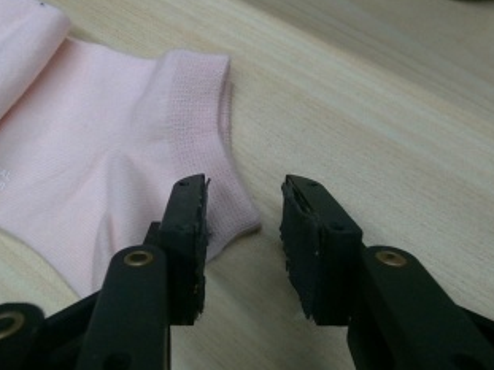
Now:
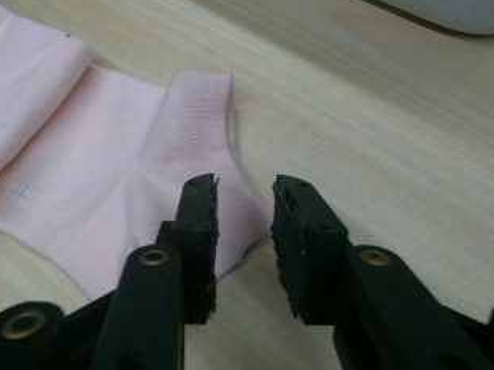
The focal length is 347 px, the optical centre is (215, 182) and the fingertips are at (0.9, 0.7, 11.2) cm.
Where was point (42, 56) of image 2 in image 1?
[13, 26]
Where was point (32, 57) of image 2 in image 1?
[3, 28]
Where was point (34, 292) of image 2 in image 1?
[11, 278]
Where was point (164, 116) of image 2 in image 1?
[150, 94]
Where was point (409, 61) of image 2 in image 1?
[408, 27]
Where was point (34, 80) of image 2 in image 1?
[5, 52]
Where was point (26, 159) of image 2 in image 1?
[0, 137]
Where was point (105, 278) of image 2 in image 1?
[85, 262]
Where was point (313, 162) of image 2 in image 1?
[307, 135]
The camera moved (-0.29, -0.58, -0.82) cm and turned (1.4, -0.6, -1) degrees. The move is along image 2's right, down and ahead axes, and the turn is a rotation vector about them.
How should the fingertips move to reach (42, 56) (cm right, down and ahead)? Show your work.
Same point in image 1: (13, 26)
Lens distortion: small
Corrected for the turn = (13, 26) rotated by (-1.4, 0.6, 1) degrees = (23, 34)
Parallax in y = 34 − 56 = -22 px
Pixels from centre = 34 − 182 = -148 px
Depth = (focal length × move down − pixels from centre × move ahead) ÷ parallax = (347 × (-0.58) − (-148) × (-0.82)) ÷ (-22) = (-201.26 − 121.36) ÷ (-22) = -322.62 ÷ (-22) = 14.7 cm
Right of the camera ≈ -7.5 cm
Down from the camera ≈ -5.4 cm
Offset = (right, down, depth) − fingertips = (-7.5, -5.4, 14.7) − (0.9, 0.7, 11.2) = (-8.4, -6.1, 3.5) cm
Between the fingers? no
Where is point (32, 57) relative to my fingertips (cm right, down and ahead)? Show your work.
Same point in image 1: (3, 28)
Lens distortion: small
Corrected for the turn = (3, 28) rotated by (-1.4, 0.6, 1) degrees = (13, 35)
Parallax in y = 35 − 57 = -22 px
Pixels from centre = 35 − 182 = -147 px
Depth = (focal length × move down − pixels from centre × move ahead) ÷ parallax = (347 × (-0.58) − (-147) × (-0.82)) ÷ (-22) = (-201.26 − 120.54) ÷ (-22) = -321.8 ÷ (-22) = 14.6 cm
Right of the camera = (x − centre x) × depth ÷ focal length = (32 − 215) × 14.6 ÷ 347 = -7.7 cm
Down from the camera = (y − centre y) × depth ÷ focal length = (57 − 182) × 14.6 ÷ 347 = -5.3 cm
Offset = (right, down, depth) − fingertips = (-7.7, -5.3, 14.6) − (0.9, 0.7, 11.2) = (-8.6, -6.0, 3.4) cm
Between the fingers? no
